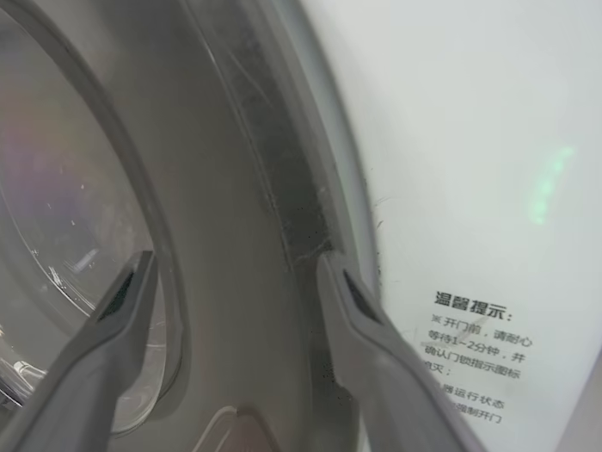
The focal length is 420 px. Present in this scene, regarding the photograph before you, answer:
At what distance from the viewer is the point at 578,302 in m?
0.13

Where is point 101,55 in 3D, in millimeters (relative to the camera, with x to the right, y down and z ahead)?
(-57, -49, 109)

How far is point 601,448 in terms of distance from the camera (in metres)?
0.78

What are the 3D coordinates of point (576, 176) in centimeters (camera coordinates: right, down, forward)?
(6.7, -1.2, 11.6)

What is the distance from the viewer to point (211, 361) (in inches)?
5.75

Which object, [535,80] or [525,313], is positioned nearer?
[535,80]

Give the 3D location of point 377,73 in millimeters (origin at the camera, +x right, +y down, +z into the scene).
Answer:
(21, -43, 122)

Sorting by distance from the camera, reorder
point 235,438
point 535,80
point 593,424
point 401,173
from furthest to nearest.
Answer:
point 593,424
point 235,438
point 401,173
point 535,80

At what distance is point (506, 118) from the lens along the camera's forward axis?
116 mm

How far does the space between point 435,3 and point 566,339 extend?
0.10 m

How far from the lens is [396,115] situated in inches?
4.93

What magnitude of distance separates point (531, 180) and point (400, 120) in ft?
0.12

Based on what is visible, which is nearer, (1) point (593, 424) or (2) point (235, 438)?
(2) point (235, 438)

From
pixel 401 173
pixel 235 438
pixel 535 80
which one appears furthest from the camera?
pixel 235 438

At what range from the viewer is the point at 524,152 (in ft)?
0.39

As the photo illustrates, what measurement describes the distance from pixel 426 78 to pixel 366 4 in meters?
0.03

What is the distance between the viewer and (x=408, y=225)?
13.8cm

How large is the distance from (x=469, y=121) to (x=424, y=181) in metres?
0.02

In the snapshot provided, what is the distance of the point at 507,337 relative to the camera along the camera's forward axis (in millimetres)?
139

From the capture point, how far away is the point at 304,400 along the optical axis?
135 mm

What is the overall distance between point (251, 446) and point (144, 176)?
0.334 feet

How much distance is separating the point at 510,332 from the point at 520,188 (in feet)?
0.15

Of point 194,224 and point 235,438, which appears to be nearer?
point 194,224
